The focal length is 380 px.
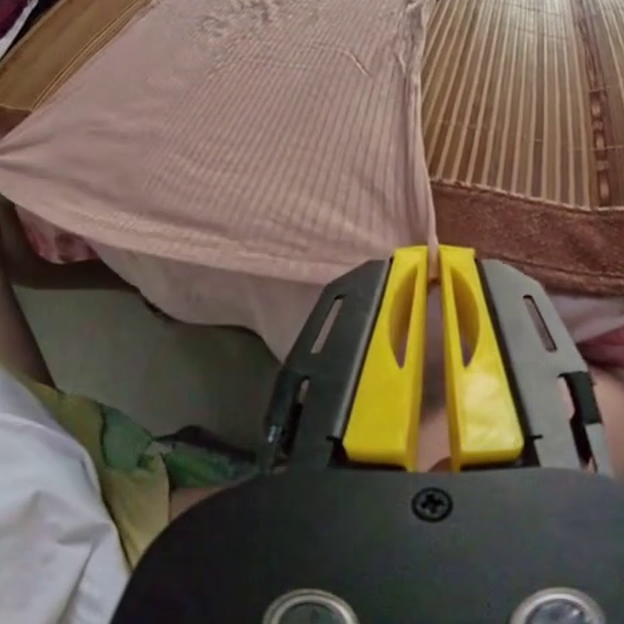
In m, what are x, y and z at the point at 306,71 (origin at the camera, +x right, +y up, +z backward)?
(-0.019, 0.243, -0.339)

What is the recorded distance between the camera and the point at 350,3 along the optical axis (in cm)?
36.7

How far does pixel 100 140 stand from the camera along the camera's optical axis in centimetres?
38.8

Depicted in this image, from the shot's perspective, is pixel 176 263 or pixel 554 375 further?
pixel 176 263

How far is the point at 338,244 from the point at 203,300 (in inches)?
7.04

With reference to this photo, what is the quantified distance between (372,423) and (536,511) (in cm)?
3.3

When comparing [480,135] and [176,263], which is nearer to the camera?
[480,135]

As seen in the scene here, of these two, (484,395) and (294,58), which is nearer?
(484,395)

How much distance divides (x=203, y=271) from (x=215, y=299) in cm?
3.7

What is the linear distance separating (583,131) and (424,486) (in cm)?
32.2

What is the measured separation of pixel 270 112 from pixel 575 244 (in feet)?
0.967

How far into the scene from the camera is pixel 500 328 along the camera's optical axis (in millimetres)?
77

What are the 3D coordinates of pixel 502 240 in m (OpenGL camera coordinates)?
(0.126, 0.044, -0.225)

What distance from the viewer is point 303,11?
384mm

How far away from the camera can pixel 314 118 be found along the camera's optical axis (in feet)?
1.026

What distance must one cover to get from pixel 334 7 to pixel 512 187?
0.349 m

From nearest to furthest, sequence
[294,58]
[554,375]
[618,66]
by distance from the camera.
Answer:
[554,375] < [618,66] < [294,58]

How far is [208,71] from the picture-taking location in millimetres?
381

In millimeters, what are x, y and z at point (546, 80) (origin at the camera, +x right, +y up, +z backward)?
(214, 213, -255)

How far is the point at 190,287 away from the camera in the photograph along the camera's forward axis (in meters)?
0.378

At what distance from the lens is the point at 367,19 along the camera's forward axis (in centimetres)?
34.8

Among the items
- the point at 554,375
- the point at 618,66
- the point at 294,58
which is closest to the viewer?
the point at 554,375

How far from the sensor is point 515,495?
0.157 ft
